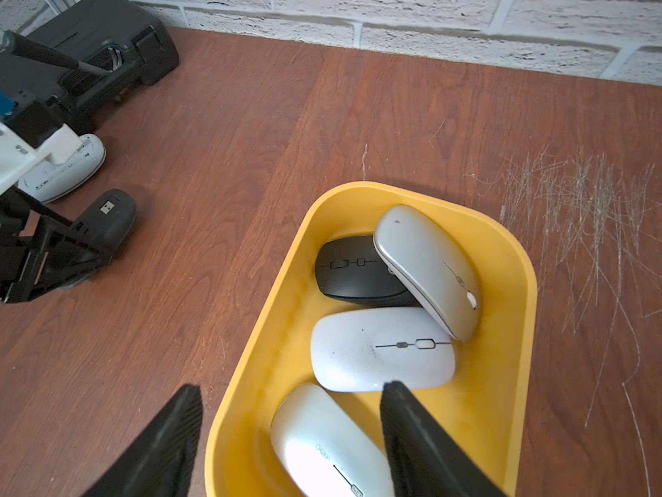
For pointing straight at the storage box at (367,187), is the needed shift up or down in the camera frame?
A: down
B: up
B
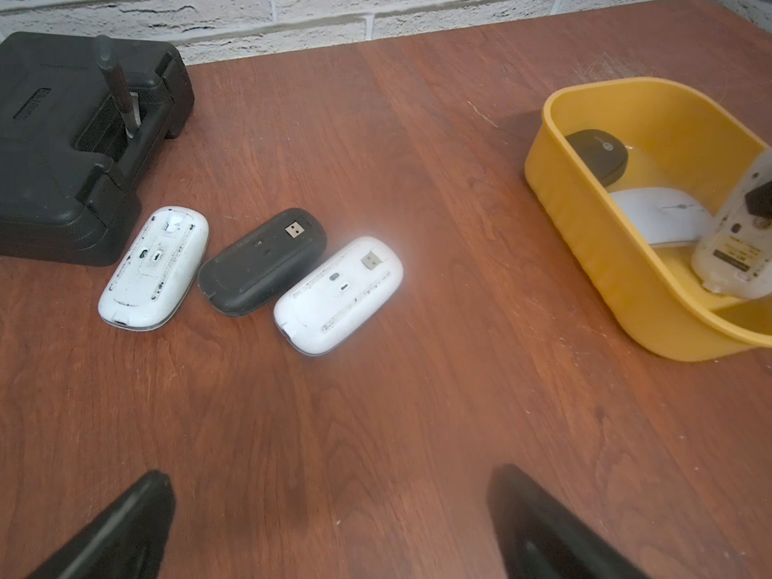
For pointing straight at the flat black hard plastic case at (31,107), is the needed shift up or down in the camera frame?
A: up
B: down
A
